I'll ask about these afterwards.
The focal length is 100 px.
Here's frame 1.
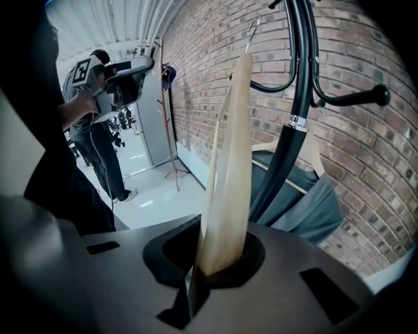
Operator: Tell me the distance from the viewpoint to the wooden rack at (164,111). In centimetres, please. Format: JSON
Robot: {"value_cm": 91.5}
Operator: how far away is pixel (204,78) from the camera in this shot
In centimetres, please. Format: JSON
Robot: {"value_cm": 67.0}
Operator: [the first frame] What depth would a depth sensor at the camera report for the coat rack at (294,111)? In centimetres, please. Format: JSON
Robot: {"value_cm": 13.2}
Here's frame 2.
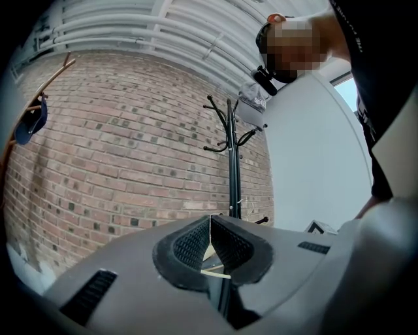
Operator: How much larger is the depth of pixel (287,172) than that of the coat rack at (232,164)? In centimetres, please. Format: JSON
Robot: {"value_cm": 59.1}
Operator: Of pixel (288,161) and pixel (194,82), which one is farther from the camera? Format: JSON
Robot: {"value": "pixel (288,161)"}
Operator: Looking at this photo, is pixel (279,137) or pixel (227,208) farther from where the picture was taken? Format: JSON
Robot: {"value": "pixel (279,137)"}
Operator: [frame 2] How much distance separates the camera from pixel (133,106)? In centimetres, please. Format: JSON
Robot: {"value_cm": 50.2}
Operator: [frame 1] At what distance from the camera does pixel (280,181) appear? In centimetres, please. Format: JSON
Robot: {"value_cm": 20.6}
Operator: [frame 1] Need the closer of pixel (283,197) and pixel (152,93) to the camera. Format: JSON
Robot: {"value": "pixel (283,197)"}
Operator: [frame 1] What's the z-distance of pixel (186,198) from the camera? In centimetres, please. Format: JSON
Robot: {"value_cm": 117.5}
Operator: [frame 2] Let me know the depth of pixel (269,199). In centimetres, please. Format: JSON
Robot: {"value_cm": 100.9}
